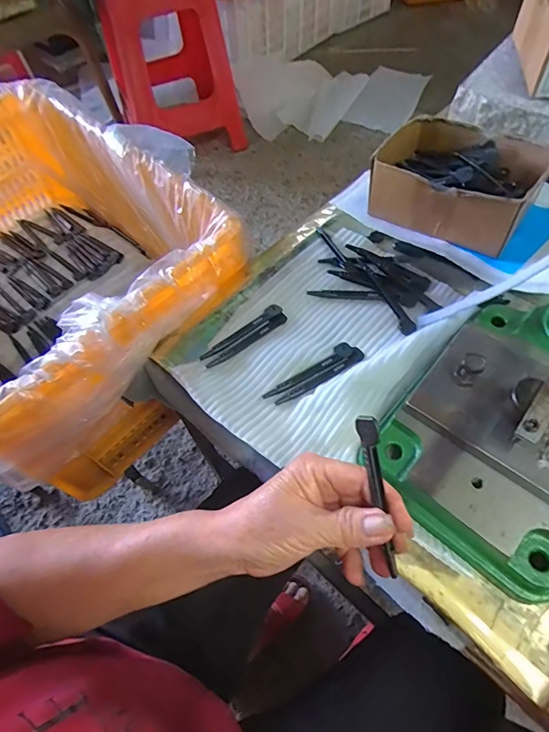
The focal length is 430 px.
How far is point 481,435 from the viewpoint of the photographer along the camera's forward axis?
0.320 m

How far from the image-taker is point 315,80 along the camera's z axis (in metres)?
1.483

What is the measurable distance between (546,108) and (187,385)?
1.620 ft

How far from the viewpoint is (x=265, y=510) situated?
257mm

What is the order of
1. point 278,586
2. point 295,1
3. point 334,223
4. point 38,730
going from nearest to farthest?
point 38,730, point 278,586, point 334,223, point 295,1

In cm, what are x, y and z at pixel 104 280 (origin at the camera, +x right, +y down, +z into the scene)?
(-25.5, -12.8, 65.4)

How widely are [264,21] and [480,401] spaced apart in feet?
4.977

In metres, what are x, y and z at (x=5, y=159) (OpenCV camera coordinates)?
(-0.404, -0.311, 0.657)

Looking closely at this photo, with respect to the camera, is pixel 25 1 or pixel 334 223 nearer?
pixel 334 223

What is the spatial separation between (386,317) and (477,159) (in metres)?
0.216

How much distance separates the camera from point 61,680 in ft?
0.820

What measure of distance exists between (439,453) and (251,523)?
0.516 ft

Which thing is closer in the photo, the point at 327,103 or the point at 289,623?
the point at 289,623

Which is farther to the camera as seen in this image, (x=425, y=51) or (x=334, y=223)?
(x=425, y=51)

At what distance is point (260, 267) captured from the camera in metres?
0.492

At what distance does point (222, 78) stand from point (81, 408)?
3.713 ft

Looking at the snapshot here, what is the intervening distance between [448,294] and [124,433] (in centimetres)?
41.5

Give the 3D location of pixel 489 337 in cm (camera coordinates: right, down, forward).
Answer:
(18.8, -2.5, 37.8)

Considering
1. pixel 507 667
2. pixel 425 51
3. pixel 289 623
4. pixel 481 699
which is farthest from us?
pixel 425 51

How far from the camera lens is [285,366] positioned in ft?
1.346

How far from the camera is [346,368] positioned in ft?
1.323

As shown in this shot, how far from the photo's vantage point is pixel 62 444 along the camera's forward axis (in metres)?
0.438

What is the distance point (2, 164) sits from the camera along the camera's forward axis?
639mm
